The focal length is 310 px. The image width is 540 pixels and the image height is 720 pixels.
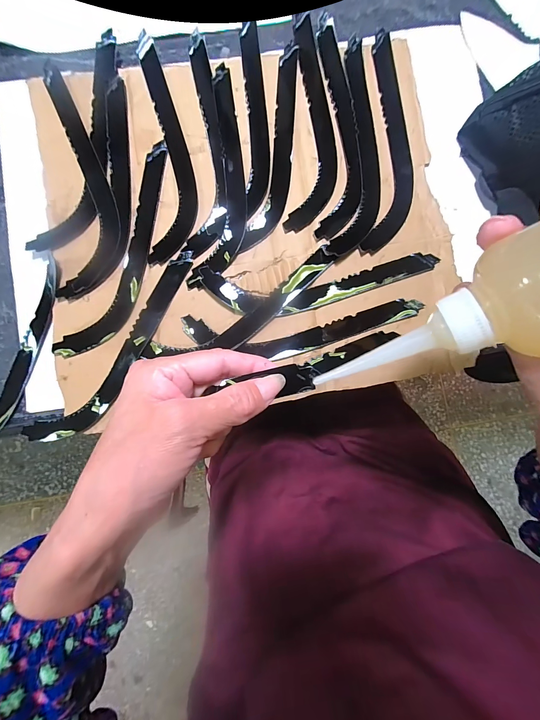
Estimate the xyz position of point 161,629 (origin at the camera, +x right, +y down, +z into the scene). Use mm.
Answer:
(-359, 895, 1016)

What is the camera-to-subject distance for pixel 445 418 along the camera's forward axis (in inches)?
41.60

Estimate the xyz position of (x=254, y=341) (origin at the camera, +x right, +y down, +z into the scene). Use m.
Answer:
(-0.014, -0.017, 0.277)

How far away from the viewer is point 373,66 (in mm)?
295

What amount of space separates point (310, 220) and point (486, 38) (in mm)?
263

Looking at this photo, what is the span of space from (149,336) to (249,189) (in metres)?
0.164

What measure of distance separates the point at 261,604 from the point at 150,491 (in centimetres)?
22.3

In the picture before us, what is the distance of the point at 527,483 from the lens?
0.249 meters

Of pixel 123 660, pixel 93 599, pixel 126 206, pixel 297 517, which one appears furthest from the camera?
pixel 123 660

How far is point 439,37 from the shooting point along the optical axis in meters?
0.308

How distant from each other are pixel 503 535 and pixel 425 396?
2.619 feet

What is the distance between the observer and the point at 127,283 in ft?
0.911

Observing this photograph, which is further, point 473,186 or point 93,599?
point 473,186

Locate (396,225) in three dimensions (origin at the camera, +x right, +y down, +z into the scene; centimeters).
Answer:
(11.8, -12.4, 28.4)

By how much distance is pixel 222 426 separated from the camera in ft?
0.513

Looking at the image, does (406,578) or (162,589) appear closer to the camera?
(406,578)

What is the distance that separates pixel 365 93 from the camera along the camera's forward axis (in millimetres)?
294

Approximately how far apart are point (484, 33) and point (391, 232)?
0.235 meters

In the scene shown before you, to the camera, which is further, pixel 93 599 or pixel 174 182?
pixel 174 182

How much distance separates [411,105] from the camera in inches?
11.58

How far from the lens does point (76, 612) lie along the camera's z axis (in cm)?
15.8

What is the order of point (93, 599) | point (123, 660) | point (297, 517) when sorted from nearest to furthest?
point (93, 599), point (297, 517), point (123, 660)

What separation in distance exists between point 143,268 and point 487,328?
0.871 ft
